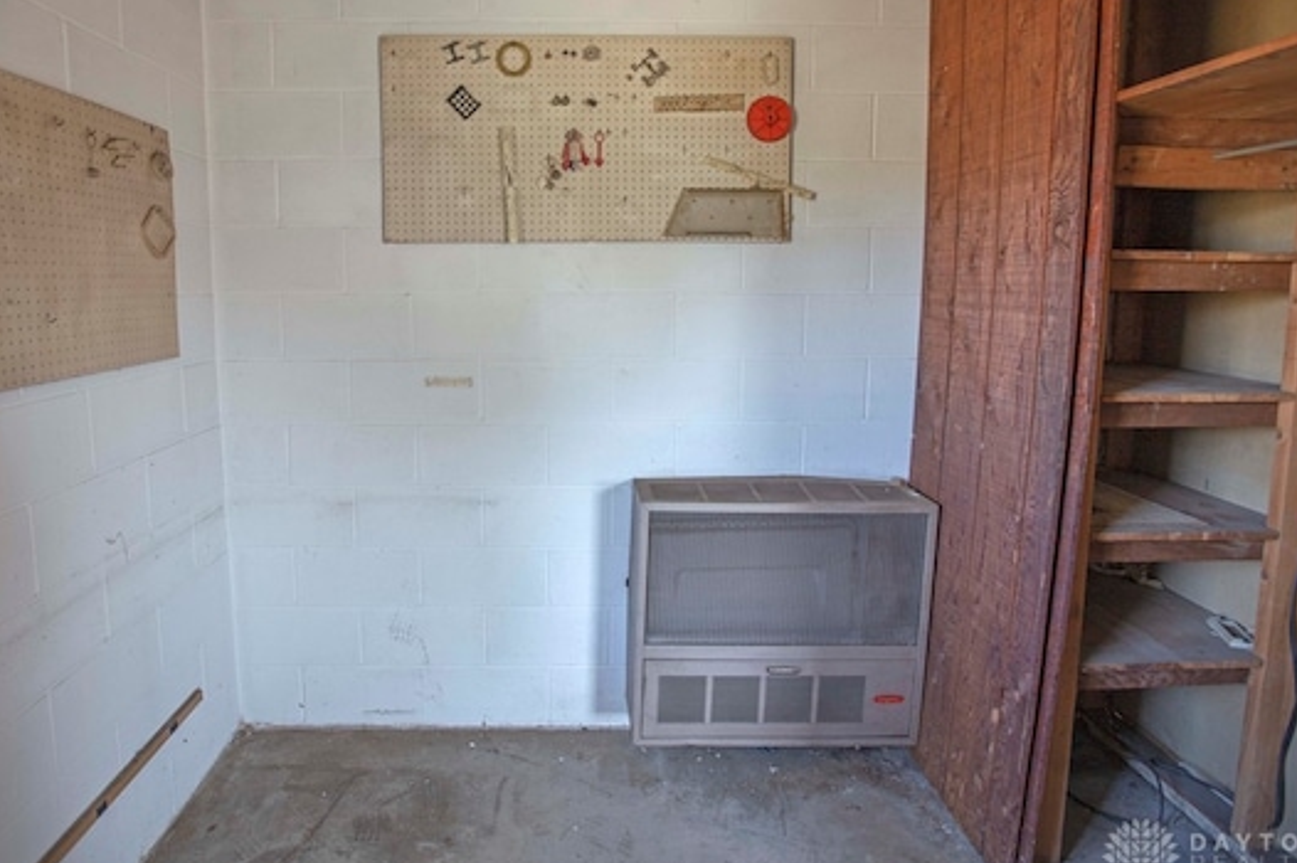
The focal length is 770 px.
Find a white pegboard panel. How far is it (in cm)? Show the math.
Location: (578, 134)
Opposite edges: (385, 144), (790, 124)
Size in pixels = √((790 − 385)² + (144 − 124)²) = 405 px
Real size ≈ 115.6 cm
Depth = focal length × real size ÷ size in pixels = 770 × 115.6 ÷ 405 = 219.8 cm
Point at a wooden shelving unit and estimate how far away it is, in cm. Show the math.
Location: (1219, 400)
Opposite edges: (1234, 822), (1263, 45)
Size in pixels = √((1263 − 1234)² + (822 − 45)²) = 778 px
Real size ≈ 178.3 cm
Depth = focal length × real size ÷ size in pixels = 770 × 178.3 ÷ 778 = 176.5 cm
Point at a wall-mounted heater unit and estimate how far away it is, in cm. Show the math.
Location: (777, 612)
Opposite edges: (630, 625), (928, 597)
Size in pixels = √((928 − 630)² + (625 − 597)²) = 299 px
Real size ≈ 82.2 cm
Depth = focal length × real size ÷ size in pixels = 770 × 82.2 ÷ 299 = 211.7 cm
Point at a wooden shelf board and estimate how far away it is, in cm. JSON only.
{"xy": [1199, 269], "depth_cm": 174.8}
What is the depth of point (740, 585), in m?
2.123
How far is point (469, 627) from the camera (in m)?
2.346
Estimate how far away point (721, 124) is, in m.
2.219
